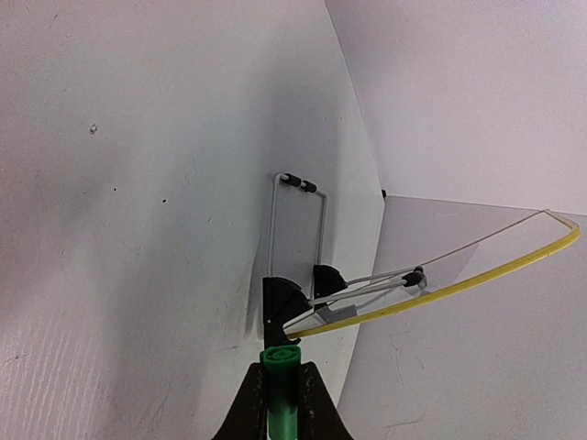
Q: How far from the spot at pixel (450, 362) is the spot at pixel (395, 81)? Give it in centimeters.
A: 67.3 cm or so.
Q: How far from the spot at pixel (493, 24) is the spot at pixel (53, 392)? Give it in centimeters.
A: 64.6 cm or so.
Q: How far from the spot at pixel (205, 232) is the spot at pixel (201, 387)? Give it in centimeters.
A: 13.1 cm or so.
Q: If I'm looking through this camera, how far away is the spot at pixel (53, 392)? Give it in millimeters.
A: I'd estimate 115 mm.
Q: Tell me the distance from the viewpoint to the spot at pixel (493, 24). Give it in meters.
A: 0.353 m, roughly.
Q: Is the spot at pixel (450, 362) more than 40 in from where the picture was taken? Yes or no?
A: no
